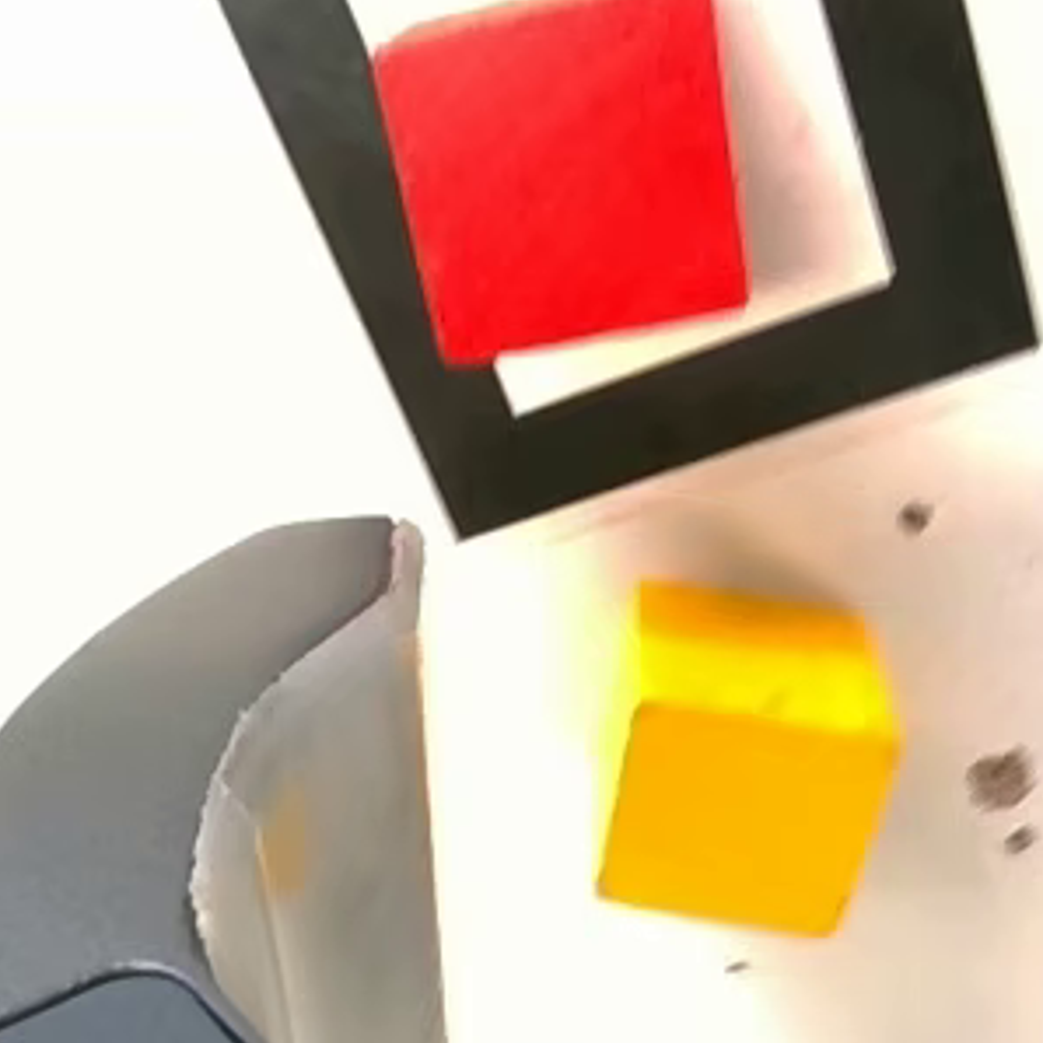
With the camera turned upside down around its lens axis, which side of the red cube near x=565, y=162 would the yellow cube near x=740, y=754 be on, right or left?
left

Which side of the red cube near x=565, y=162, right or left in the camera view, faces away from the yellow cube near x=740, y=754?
left

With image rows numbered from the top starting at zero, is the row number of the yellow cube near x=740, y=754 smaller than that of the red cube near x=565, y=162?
no

